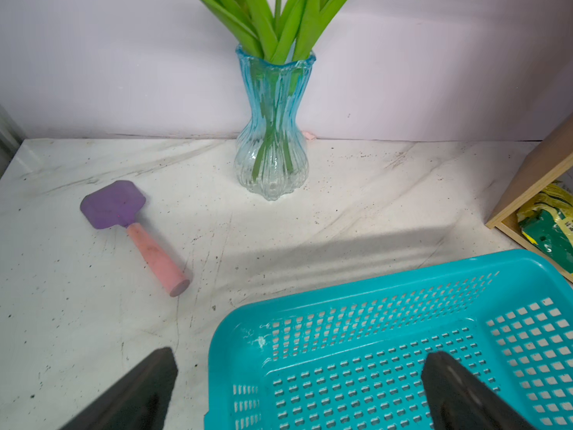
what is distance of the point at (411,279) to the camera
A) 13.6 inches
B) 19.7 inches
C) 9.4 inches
C
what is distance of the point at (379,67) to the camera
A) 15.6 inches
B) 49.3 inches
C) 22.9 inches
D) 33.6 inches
A
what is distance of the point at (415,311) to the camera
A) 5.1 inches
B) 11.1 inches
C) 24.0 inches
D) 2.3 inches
B
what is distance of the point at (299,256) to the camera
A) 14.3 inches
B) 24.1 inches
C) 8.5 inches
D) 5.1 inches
A
